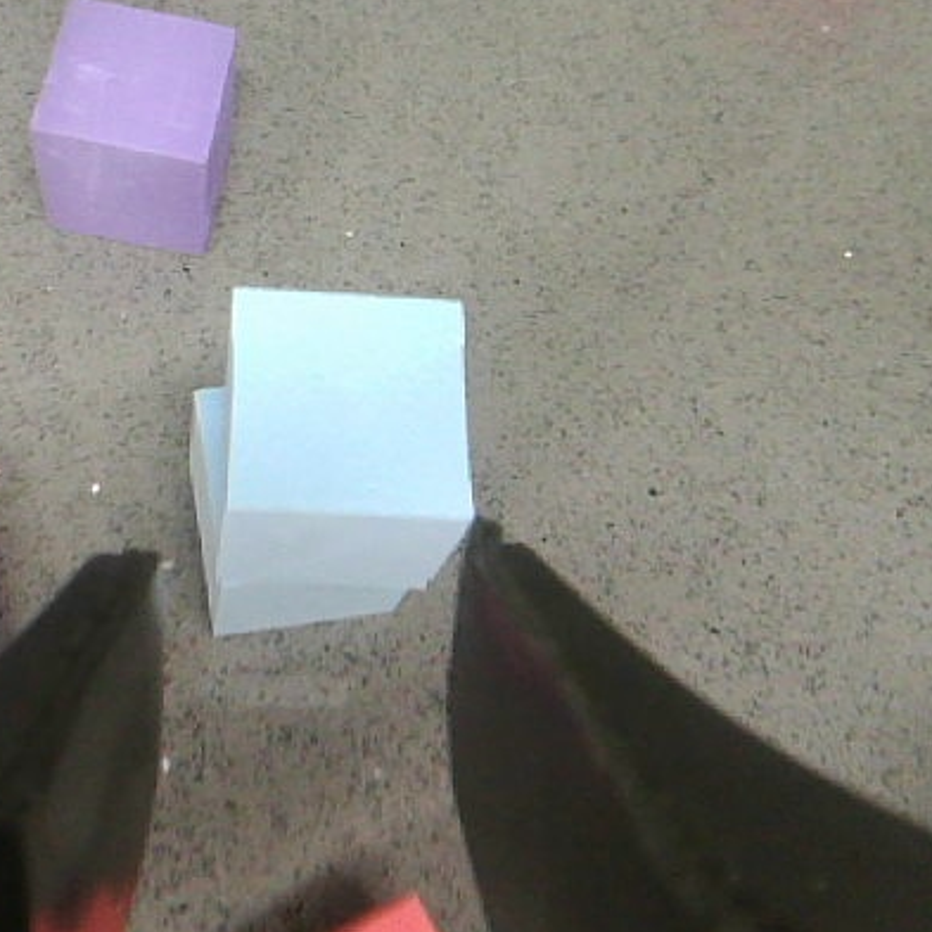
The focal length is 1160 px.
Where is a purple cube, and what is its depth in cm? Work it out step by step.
Pixel: (133, 119)
Endpoints: (110, 239), (155, 13)
Size in pixels = √((155 - 110)² + (239 - 13)²) = 230 px
Physical size ≈ 8.2 cm
Distance from the camera = focal length · physical size / size in pixels = 1160 · 8.2 / 230 = 41.4 cm
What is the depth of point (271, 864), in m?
0.342
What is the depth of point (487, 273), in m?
0.446
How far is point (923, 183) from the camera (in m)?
0.487
